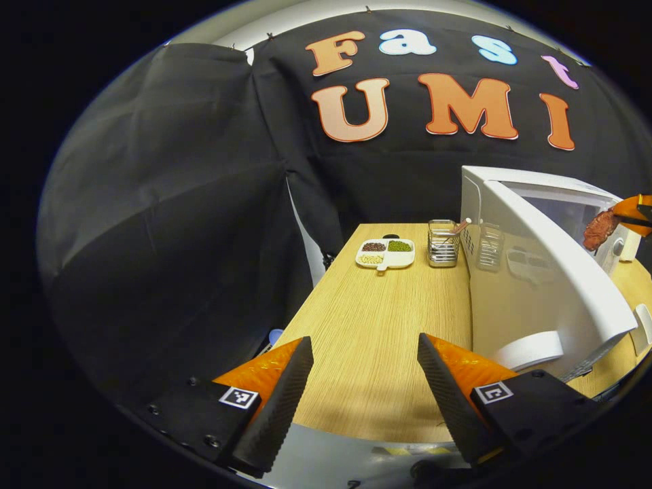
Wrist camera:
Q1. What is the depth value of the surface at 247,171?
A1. Estimated at 74.1 centimeters.

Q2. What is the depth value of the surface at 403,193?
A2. Estimated at 81.2 centimeters.

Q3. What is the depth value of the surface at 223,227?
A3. Estimated at 67.2 centimeters.

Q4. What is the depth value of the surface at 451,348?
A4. Estimated at 10.0 centimeters.

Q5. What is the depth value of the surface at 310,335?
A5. Estimated at 37.1 centimeters.

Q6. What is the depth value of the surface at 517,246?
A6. Estimated at 15.3 centimeters.

